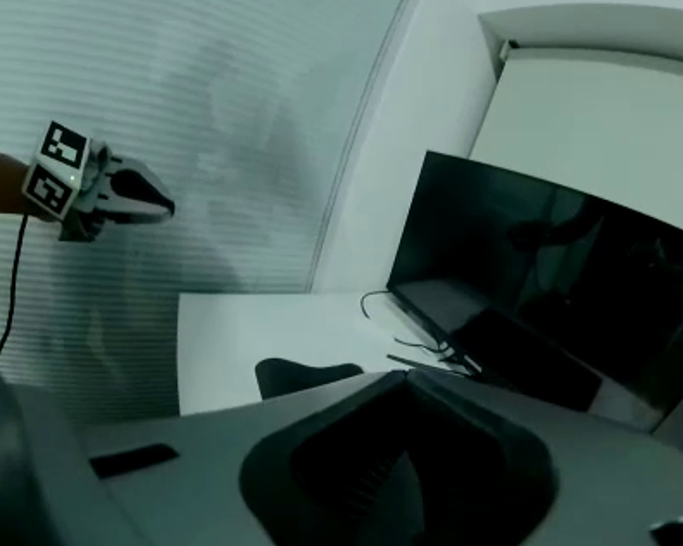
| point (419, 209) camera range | 575 millimetres. |
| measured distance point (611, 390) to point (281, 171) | 755 millimetres. |
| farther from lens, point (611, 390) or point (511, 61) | Point (511, 61). |
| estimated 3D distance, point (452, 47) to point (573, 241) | 714 millimetres. |
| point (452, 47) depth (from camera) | 573 millimetres. |
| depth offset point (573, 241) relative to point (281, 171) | -324 millimetres. |
